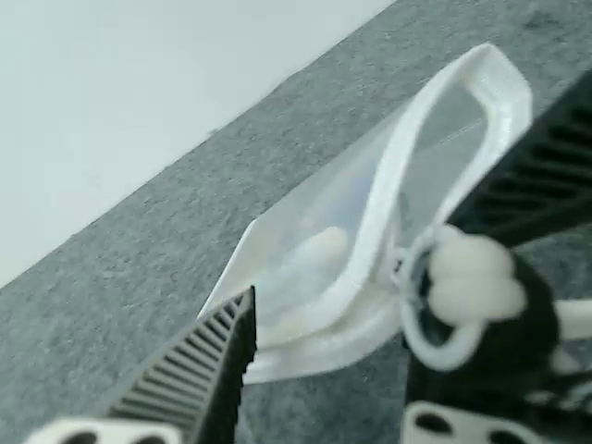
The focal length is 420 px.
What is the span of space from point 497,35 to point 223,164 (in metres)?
0.248

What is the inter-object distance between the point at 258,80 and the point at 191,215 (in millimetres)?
212

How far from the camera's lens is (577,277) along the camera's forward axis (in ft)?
0.661

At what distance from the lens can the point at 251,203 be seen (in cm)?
32.4

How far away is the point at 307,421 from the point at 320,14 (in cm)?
41.7

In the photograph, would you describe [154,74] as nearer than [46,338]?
No

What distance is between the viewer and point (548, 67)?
0.293 meters

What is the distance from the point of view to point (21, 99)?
14.92 inches

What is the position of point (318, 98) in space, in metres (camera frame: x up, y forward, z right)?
(0.114, 0.376, 0.021)

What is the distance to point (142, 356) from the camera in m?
0.276

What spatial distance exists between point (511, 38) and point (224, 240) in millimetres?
272

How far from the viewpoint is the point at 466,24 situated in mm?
360

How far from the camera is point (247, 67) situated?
0.471 metres

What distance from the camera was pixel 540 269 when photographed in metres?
0.211

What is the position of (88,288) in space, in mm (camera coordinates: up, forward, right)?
(-52, 342, -169)

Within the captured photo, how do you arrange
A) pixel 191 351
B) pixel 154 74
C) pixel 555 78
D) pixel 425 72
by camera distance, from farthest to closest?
pixel 154 74
pixel 425 72
pixel 555 78
pixel 191 351

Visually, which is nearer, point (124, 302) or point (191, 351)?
point (191, 351)

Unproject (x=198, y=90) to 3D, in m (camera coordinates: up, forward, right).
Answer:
(0.147, 0.456, -0.105)

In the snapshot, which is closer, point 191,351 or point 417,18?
point 191,351

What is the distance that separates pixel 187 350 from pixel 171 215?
277 mm

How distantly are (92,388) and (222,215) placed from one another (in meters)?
0.148

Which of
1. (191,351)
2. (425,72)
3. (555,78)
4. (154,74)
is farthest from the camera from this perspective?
(154,74)

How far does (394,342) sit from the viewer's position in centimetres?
21.7
